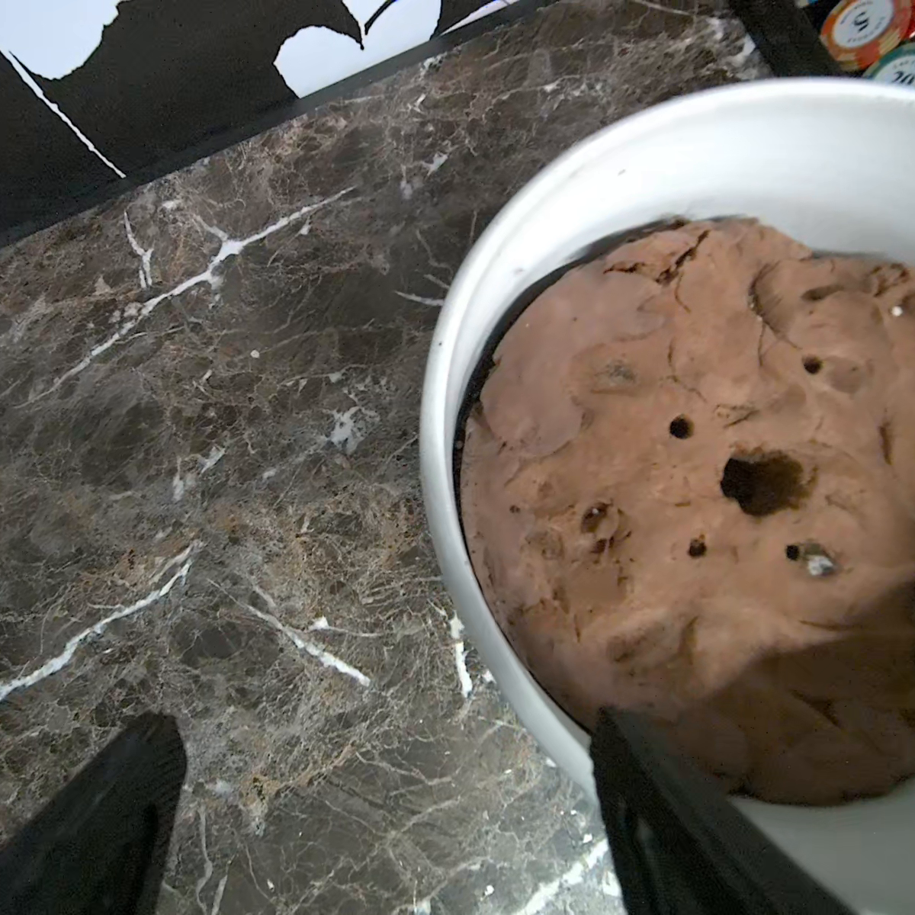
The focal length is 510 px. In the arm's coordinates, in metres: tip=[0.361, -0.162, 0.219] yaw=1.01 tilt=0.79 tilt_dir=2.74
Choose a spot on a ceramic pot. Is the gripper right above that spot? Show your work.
Ceramic pot: pixel (853, 151)
Where the gripper would land: (443, 658)
Error right in the picture ~ 0.138 m
Error up in the picture ~ 0.146 m
Picture right, in the arm's axes = (cos(yaw), sin(yaw)) = (cos(1.01), sin(1.01)) = (0.532, 0.847)
Picture up, in the arm's axes = (-sin(yaw), cos(yaw)) = (-0.847, 0.532)
Move = error right * picture right + error up * picture up = 0.138 * (0.532, 0.847) + 0.146 * (-0.847, 0.532) = (-0.050, 0.195) m
Goal = tip + move = (0.361, -0.162) + (-0.050, 0.195) = (0.311, 0.033) m
Distance to move = sqrt((-0.050)**2 + 0.195**2) = 0.201 m
Lined up (within 0.02 m)? 0.201 >= 0.02, so no
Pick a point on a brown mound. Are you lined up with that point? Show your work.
Brown mound: pixel (735, 515)
Where the gripper would land: (443, 658)
Error right in the picture ~ 0.099 m
Error up in the picture ~ 0.048 m
Picture right, in the arm's axes = (cos(yaw), sin(yaw)) = (cos(1.01), sin(1.01)) = (0.532, 0.847)
Picture up, in the arm's axes = (-sin(yaw), cos(yaw)) = (-0.847, 0.532)
Move = error right * picture right + error up * picture up = 0.099 * (0.532, 0.847) + 0.048 * (-0.847, 0.532) = (0.012, 0.109) m
Goal = tip + move = (0.361, -0.162) + (0.012, 0.109) = (0.373, -0.053) m
Distance to move = sqrt(0.012**2 + 0.109**2) = 0.110 m
Lined up (within 0.02 m)? 0.110 >= 0.02, so no
